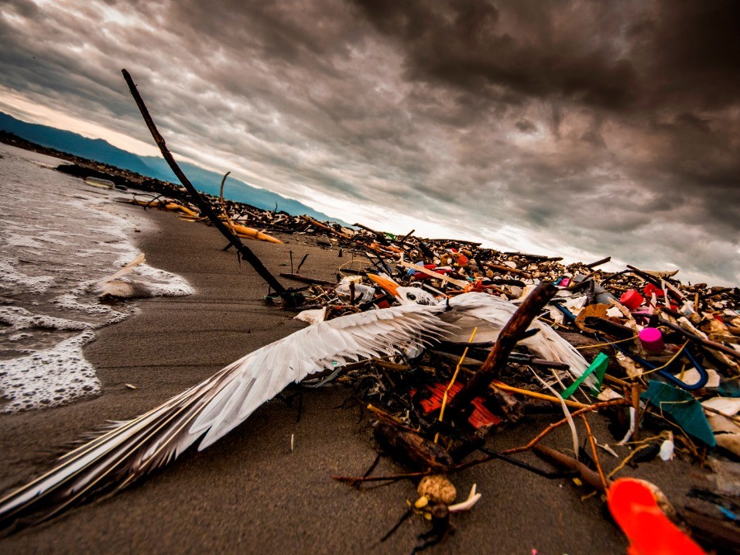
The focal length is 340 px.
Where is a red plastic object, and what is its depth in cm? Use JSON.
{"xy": [477, 402], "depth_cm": 54.8}
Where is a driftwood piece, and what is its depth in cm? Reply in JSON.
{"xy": [204, 203], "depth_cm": 79.2}
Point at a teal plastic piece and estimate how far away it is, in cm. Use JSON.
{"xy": [681, 409], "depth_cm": 52.3}
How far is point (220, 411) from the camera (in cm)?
42.4
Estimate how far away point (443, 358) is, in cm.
60.2
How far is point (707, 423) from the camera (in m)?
0.494
